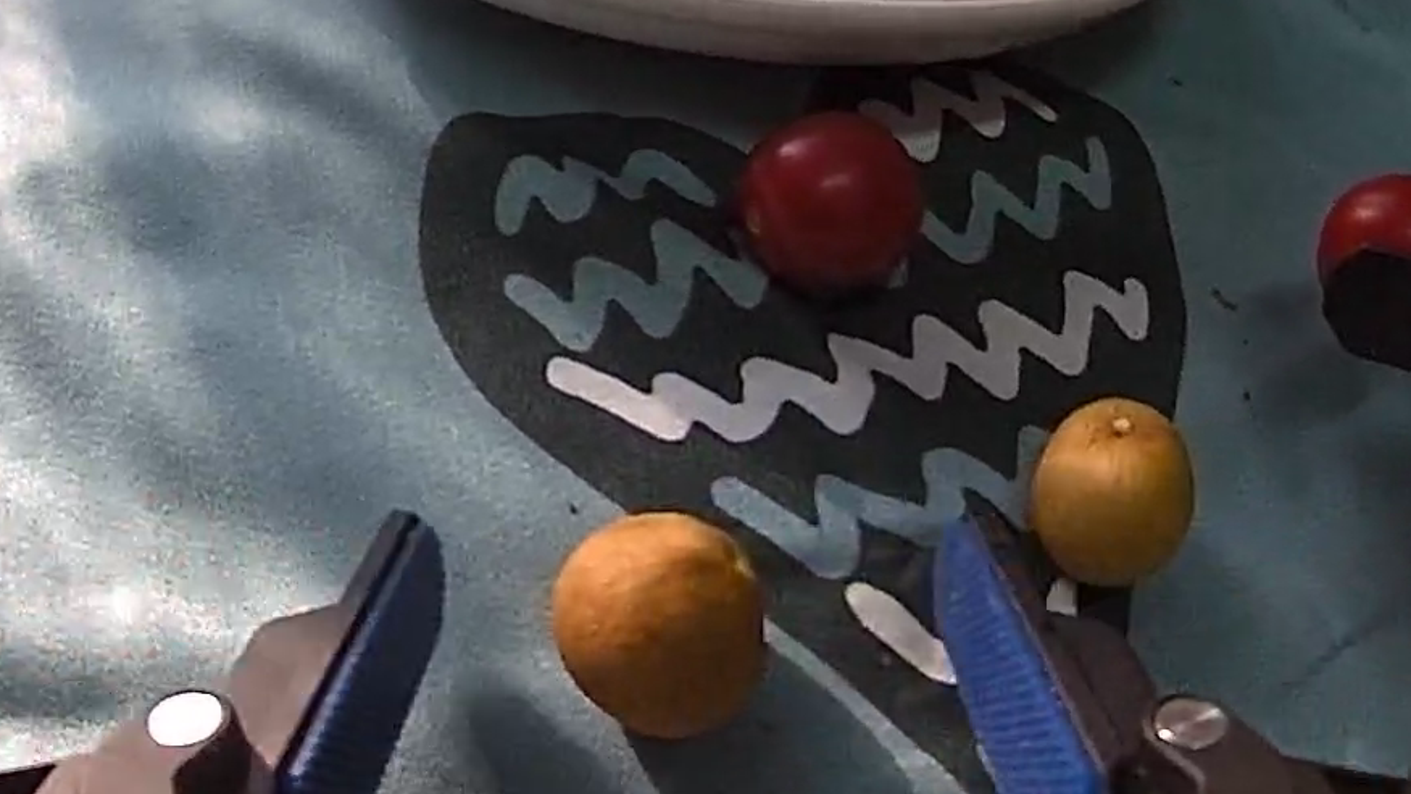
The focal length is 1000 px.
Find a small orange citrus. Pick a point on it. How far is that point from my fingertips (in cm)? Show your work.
Where the fingertips would meet: pixel (683, 531), depth ≈ 13.1 cm
Small orange citrus: pixel (660, 620), depth ≈ 11.1 cm
Forward = object depth - fingertip depth = 11.1 - 13.1 = -2.0 cm
Right of the fingertips ≈ -0.3 cm
Down from the fingertips ≈ 0.6 cm
Distance = √(forward² + right² + down²) = √((-2.0)² + (-0.3)² + 0.6²) = 2.1 cm
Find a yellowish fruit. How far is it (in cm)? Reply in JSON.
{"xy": [1115, 489], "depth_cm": 12.8}
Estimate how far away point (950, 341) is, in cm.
16.8
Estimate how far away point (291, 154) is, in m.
0.176
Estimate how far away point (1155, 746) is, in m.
0.068
